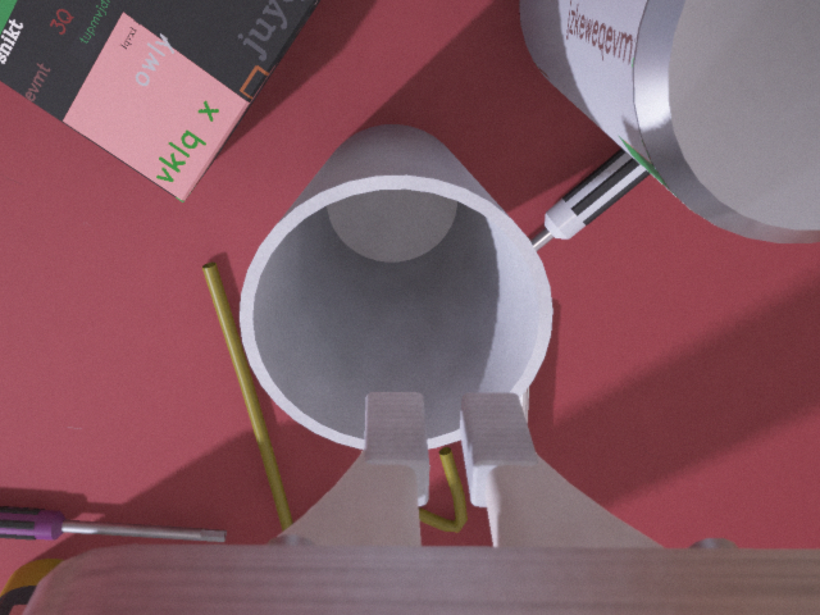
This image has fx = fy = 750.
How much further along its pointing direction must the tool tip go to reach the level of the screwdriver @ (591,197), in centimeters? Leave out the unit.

13.2

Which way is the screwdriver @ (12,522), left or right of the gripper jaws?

left

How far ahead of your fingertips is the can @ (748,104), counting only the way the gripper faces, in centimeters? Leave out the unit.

2.2

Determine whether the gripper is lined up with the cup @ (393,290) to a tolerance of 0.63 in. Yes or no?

No.

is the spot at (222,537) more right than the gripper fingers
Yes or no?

No.

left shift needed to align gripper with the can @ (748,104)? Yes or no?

No.

